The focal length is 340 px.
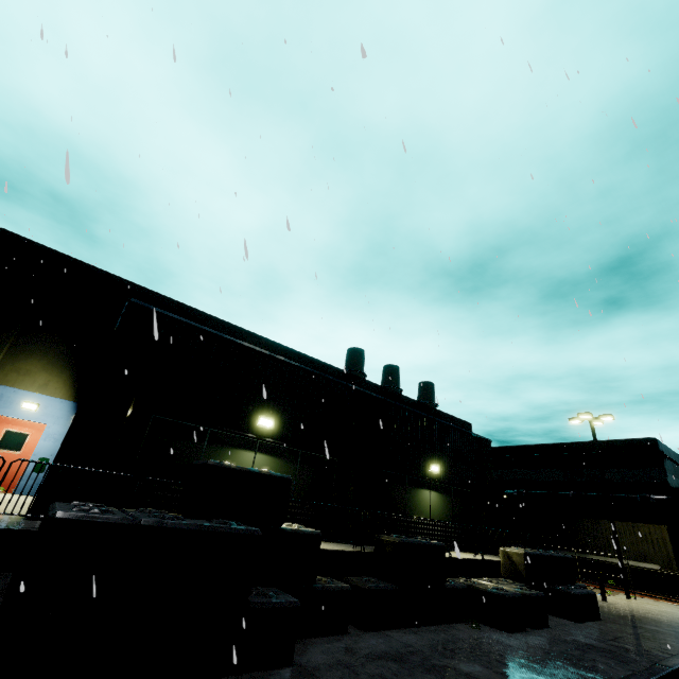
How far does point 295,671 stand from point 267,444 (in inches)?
220

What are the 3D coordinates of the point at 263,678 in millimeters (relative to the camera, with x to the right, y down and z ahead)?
(-1095, 4895, 4902)

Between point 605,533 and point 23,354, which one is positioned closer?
point 23,354

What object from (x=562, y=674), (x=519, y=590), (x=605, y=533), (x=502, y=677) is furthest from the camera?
(x=605, y=533)

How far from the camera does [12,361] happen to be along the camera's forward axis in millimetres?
13109

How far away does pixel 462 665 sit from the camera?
6.34 m

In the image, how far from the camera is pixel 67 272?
47.6 ft

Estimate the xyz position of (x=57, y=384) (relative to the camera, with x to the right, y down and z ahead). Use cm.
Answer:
(-1141, 183, 1376)

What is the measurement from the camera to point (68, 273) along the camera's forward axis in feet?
47.8

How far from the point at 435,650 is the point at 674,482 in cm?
3515

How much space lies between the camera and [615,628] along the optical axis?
1104cm

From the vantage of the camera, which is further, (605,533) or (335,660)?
(605,533)

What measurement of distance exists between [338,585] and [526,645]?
4.85 metres

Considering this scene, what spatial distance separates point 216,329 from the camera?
58.7ft

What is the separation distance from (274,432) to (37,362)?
35.2ft

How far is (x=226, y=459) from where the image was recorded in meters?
9.40

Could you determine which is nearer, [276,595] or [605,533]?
[276,595]

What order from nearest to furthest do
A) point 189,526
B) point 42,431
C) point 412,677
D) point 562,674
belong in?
point 189,526 < point 412,677 < point 562,674 < point 42,431

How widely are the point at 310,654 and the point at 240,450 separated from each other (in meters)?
5.01

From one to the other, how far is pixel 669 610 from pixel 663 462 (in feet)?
52.3

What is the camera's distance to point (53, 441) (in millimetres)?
13180

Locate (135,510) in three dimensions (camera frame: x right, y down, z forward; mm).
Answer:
(-3600, 3020, 5984)

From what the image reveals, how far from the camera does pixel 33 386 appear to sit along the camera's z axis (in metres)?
13.3
